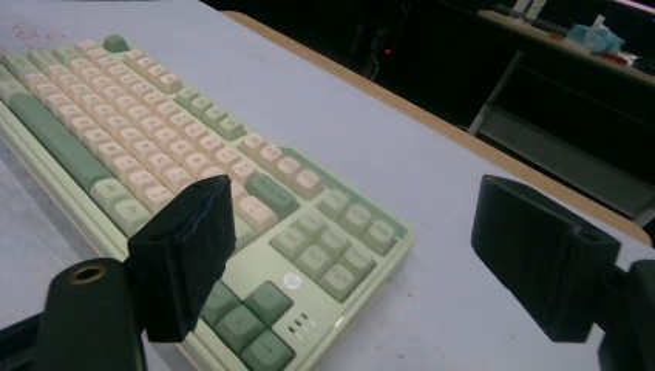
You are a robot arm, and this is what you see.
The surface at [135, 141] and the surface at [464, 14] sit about 123 centimeters from each other.
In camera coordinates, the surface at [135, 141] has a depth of 24 centimeters.
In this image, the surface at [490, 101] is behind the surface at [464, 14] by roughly 38 centimeters.
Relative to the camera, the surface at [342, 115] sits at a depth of 42 centimeters.
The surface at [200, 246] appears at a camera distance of 8 centimeters.
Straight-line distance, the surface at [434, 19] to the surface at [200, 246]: 196 centimeters.
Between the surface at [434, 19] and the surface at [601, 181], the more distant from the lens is the surface at [434, 19].
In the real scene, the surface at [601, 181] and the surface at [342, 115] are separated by 150 centimeters, point to point.
